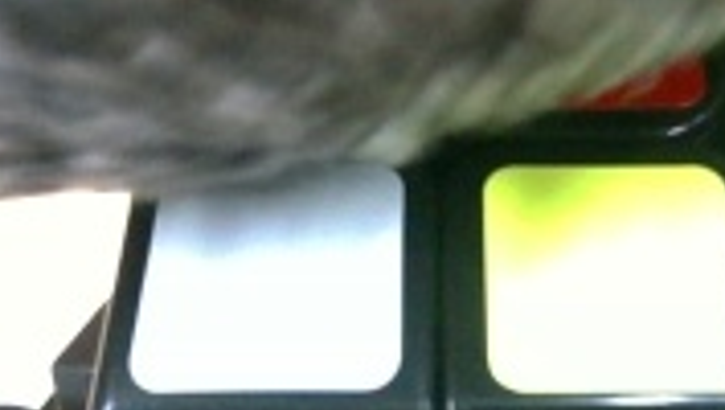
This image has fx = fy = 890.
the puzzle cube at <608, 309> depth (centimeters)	6.4
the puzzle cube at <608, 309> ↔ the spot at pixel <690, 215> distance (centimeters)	1.1
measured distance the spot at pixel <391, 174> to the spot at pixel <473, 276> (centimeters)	1.2
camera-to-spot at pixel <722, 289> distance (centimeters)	6.5
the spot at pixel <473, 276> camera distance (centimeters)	6.8
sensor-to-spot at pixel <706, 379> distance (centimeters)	6.1
